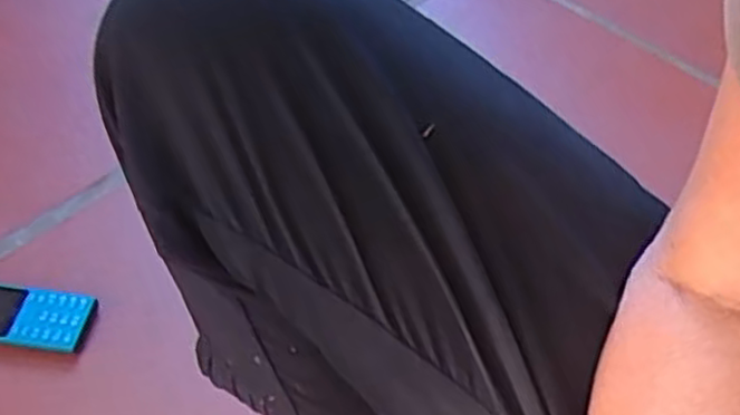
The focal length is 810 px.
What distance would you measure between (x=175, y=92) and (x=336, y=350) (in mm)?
112

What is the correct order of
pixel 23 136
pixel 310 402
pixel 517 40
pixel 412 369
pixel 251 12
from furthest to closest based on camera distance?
pixel 517 40
pixel 23 136
pixel 310 402
pixel 412 369
pixel 251 12

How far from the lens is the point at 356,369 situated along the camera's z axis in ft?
1.03

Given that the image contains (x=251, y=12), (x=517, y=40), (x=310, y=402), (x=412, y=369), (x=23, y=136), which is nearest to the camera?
(x=251, y=12)

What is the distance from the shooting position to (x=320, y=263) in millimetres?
279

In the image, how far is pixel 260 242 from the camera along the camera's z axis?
276 millimetres

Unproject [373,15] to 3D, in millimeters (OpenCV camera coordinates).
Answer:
(1, -72, 304)

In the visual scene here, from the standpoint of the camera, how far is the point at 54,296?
2.179 ft

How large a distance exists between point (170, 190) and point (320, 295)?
0.06 metres

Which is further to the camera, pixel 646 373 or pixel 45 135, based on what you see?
pixel 45 135

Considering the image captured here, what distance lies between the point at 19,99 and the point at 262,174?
0.72 metres

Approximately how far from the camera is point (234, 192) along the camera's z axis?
273 millimetres

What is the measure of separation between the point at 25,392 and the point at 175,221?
427mm

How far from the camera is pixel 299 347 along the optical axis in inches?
12.60

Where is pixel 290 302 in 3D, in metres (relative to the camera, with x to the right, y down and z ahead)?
(-0.028, 0.034, 0.292)

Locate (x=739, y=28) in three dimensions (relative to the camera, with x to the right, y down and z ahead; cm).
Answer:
(11.2, -5.5, 24.9)

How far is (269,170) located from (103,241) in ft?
1.57

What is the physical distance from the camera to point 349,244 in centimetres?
27.7

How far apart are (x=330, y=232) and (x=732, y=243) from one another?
0.14 meters

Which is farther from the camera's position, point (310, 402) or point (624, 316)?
point (310, 402)

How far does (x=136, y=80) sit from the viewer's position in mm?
268

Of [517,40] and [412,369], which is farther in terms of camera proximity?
[517,40]

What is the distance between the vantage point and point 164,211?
27.3 centimetres
